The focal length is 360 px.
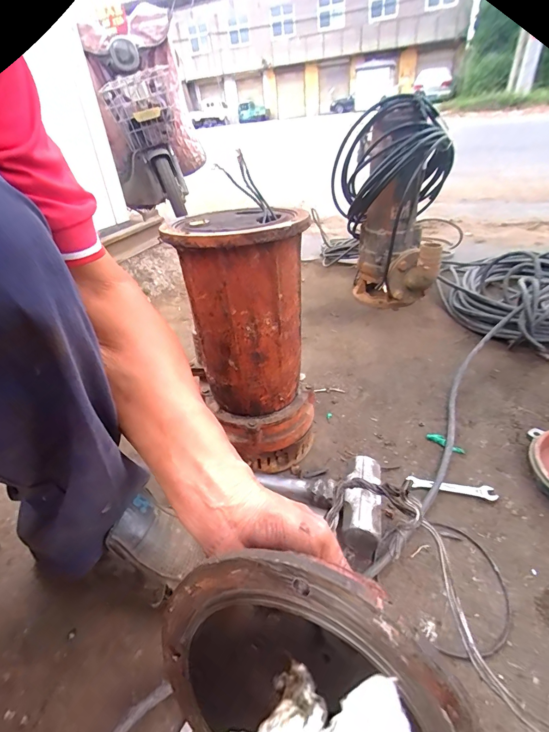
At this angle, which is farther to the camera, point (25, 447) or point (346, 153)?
point (346, 153)

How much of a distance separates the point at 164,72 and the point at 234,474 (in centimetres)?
232.9

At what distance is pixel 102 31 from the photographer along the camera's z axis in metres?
1.804

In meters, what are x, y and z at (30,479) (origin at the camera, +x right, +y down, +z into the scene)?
(-0.181, 0.084, 0.265)

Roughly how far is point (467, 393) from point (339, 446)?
0.282 meters

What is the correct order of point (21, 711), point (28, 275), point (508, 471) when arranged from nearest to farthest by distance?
1. point (28, 275)
2. point (21, 711)
3. point (508, 471)

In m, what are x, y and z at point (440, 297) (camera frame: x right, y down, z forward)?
(0.462, -0.189, 0.997)

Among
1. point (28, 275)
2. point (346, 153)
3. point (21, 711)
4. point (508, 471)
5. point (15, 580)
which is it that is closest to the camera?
point (28, 275)

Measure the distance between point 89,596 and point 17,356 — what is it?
390 millimetres

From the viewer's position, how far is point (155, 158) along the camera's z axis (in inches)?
74.91

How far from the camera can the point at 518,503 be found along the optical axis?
492 millimetres

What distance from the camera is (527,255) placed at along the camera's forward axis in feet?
2.776

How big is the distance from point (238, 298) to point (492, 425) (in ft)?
1.609

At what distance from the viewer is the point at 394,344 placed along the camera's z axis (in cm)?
86.0

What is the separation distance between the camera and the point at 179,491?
0.283 m

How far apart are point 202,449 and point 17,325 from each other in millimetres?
160

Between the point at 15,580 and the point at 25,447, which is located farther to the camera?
the point at 15,580

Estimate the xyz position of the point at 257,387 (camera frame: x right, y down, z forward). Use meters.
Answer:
(-0.023, 0.030, 0.500)

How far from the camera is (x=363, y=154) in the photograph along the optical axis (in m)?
0.953

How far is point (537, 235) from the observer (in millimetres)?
1342

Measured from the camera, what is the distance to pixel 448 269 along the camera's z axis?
1098mm

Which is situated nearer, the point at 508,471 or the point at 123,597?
the point at 123,597

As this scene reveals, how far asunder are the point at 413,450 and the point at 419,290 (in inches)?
18.59
